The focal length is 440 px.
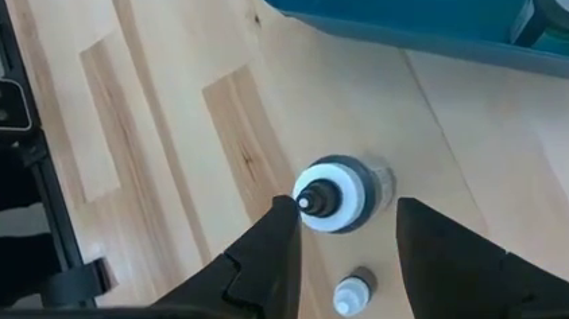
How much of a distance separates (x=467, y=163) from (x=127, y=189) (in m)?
0.235

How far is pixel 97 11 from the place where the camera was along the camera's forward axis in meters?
0.339

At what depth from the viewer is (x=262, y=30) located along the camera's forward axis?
290 mm

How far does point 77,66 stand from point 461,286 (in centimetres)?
34.8

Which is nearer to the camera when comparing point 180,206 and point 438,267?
point 438,267

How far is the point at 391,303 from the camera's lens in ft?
0.851

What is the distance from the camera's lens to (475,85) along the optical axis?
241mm

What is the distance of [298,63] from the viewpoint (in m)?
0.281

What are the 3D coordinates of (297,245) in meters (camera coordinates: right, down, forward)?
(0.003, 0.017, 0.090)

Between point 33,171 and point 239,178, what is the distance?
7.19 inches

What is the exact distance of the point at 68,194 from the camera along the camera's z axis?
1.141ft

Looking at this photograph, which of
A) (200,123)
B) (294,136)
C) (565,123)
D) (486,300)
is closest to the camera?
(486,300)

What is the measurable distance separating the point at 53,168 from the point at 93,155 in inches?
1.63

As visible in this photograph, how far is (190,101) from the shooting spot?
1.015ft

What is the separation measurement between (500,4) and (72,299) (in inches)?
13.79

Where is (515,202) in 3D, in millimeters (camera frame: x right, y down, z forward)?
(127, 24, 235)

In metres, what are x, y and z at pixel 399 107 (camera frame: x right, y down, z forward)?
(0.069, -0.031, 0.257)

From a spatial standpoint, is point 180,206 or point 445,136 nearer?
point 445,136

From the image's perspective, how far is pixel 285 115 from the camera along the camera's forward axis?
284 millimetres

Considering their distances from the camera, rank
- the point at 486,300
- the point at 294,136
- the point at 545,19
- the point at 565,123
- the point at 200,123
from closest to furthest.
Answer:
the point at 486,300, the point at 545,19, the point at 565,123, the point at 294,136, the point at 200,123

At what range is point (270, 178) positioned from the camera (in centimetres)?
28.7

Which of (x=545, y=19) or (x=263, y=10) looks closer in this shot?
(x=545, y=19)
